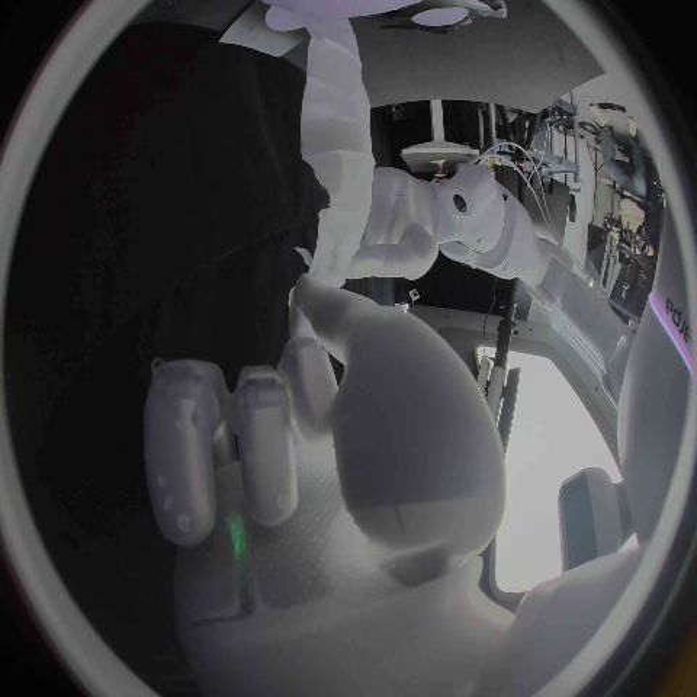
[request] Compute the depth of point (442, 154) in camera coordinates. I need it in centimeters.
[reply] about 102.7 cm
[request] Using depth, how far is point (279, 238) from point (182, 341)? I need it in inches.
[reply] about 18.7 in
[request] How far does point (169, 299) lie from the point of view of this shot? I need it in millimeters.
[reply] about 361 mm
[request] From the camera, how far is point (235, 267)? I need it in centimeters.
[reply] about 54.0 cm
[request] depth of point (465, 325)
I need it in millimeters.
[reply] about 2370 mm
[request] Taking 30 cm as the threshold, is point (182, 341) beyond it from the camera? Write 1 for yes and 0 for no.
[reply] 1
